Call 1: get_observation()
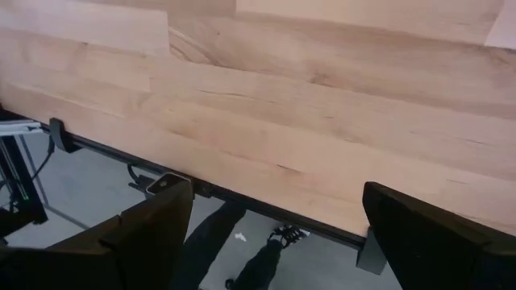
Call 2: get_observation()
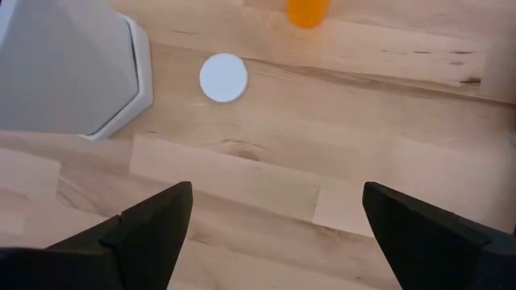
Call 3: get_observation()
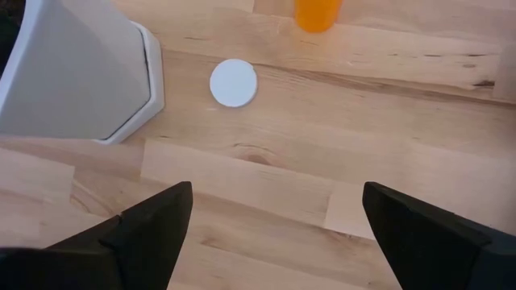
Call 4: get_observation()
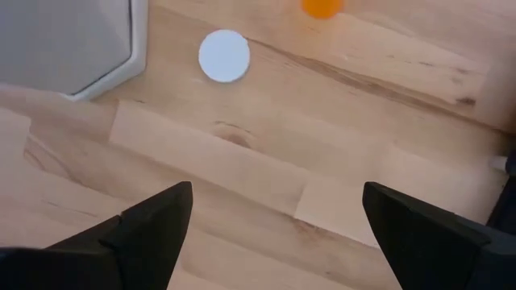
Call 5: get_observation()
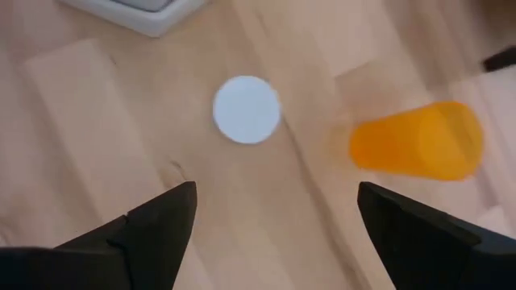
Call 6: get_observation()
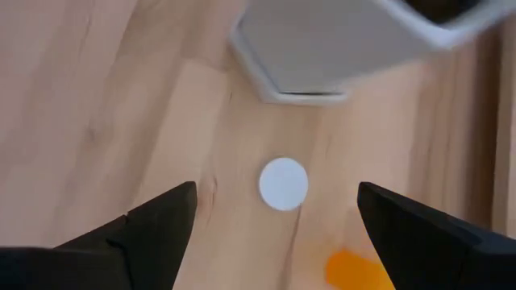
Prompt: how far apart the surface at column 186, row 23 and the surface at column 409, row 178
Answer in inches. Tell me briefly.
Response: The distance is about 10.5 in.

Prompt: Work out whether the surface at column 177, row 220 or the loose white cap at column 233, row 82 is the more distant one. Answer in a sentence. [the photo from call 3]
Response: It would be the loose white cap at column 233, row 82.

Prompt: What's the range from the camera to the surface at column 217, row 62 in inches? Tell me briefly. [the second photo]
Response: Depth: 9.7 in.

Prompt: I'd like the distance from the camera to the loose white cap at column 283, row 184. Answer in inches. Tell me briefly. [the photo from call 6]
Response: Depth: 9.0 in.

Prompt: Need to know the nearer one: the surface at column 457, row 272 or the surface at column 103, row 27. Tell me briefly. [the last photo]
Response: The surface at column 457, row 272 is closer.

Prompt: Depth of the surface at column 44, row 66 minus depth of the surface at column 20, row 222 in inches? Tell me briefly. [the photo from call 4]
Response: That's about -4.2 in.

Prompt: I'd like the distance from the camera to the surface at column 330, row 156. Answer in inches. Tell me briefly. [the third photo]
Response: It's 9.4 in away.

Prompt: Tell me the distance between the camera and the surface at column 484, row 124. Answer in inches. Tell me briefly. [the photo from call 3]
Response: Somewhere near 8.6 in.

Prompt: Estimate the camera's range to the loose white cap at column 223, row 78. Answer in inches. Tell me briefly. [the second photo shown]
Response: That's 9.7 in.

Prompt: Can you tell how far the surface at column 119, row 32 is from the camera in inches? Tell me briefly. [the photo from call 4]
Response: 7.7 in or so.

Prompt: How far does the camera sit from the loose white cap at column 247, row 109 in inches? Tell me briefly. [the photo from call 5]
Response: I'd say 7.0 in.

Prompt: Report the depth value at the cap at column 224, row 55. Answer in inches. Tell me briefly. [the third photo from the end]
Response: Around 9.1 in.

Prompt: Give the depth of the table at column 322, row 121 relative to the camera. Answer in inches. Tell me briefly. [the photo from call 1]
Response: 9.6 in, roughly.

